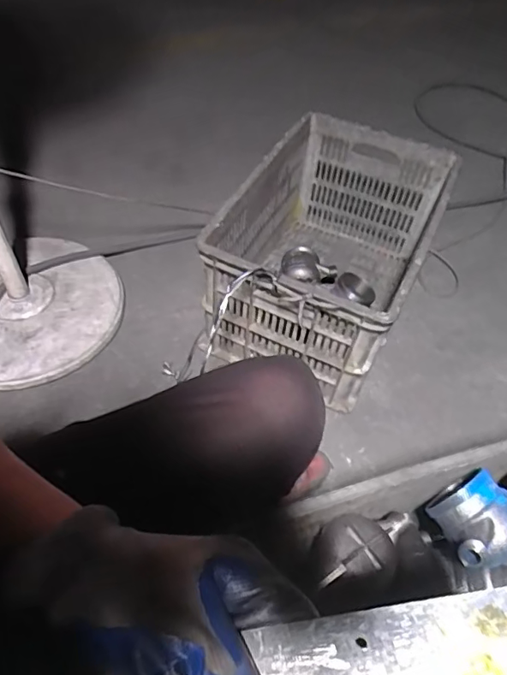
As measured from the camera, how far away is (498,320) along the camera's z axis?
105.9 cm

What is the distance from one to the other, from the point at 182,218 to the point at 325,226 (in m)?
0.320

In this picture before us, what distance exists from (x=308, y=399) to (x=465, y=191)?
1039mm

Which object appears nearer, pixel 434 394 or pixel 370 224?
pixel 434 394

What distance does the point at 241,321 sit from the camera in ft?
2.836

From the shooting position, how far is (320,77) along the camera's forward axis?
1.426 metres

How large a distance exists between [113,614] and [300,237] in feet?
3.412

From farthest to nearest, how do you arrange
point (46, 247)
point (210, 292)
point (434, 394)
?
1. point (46, 247)
2. point (434, 394)
3. point (210, 292)

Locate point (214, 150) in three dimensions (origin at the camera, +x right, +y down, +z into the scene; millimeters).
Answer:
(-106, -500, 1372)

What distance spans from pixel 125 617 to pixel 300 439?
23.0cm

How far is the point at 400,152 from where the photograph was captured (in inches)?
38.77

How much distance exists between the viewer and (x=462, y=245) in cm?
118.0

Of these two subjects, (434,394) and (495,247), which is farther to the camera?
(495,247)

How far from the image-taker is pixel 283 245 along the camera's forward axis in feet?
3.796

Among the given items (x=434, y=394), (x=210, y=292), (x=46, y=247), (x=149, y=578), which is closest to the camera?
(x=149, y=578)

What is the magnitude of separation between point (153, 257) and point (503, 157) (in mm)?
957

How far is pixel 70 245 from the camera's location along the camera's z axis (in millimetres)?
1068

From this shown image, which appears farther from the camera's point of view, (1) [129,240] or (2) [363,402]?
(1) [129,240]

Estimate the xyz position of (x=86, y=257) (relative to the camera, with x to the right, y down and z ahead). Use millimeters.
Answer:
(-351, -168, 1058)

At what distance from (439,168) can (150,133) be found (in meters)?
0.786

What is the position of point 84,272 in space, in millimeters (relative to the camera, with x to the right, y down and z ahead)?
(-344, -132, 1021)

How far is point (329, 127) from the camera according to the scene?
1.006 m

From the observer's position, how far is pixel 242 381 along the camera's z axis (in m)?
0.416
